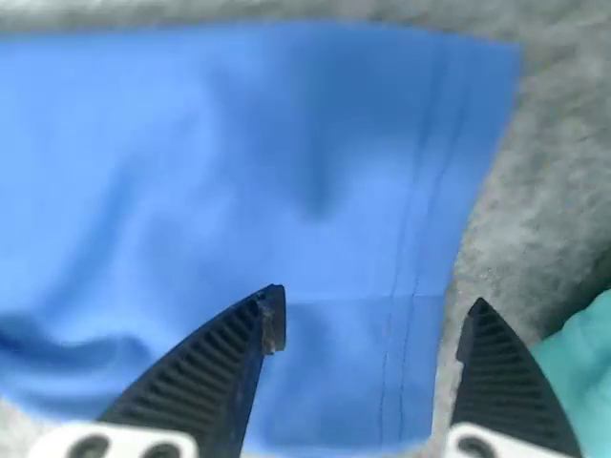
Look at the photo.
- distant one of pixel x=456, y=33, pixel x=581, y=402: pixel x=581, y=402
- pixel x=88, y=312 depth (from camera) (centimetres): 16
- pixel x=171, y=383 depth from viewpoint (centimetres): 9
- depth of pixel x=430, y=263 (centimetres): 15
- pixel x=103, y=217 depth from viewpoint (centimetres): 14
